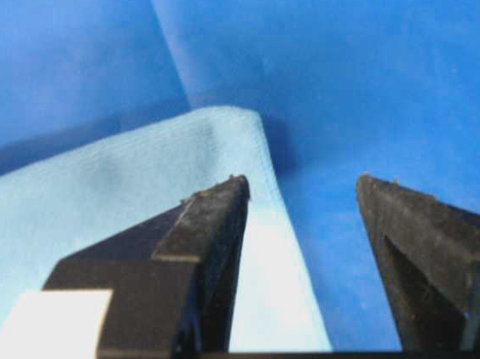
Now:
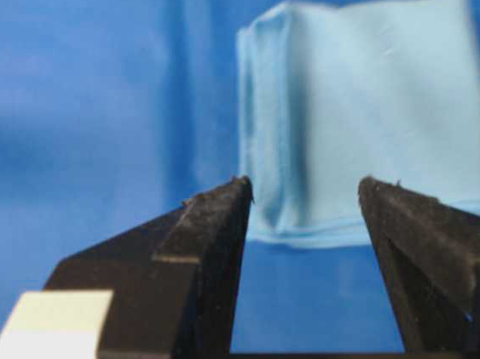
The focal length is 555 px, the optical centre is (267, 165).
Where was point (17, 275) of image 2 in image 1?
out of view
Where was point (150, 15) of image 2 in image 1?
out of view
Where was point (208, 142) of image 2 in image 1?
out of view
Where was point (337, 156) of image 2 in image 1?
out of view
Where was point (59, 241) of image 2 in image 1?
out of view
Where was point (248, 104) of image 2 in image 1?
out of view
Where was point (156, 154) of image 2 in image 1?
out of view
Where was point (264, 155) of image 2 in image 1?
out of view
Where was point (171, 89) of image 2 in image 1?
out of view
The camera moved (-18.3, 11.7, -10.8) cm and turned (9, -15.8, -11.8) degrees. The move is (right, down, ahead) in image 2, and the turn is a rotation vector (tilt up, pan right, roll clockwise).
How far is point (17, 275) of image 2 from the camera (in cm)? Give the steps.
In image 1: out of view, so can't triangulate
Depth by eye: about 33.4 cm
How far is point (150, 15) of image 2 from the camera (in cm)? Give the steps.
In image 1: out of view, so can't triangulate
Depth by eye: about 38.3 cm
